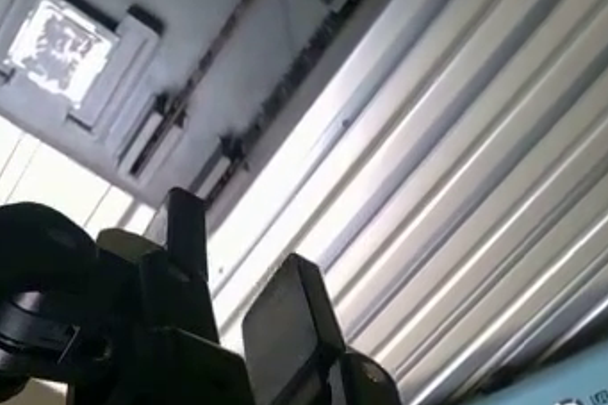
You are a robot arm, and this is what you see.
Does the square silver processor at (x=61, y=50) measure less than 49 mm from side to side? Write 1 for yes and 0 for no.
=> 1
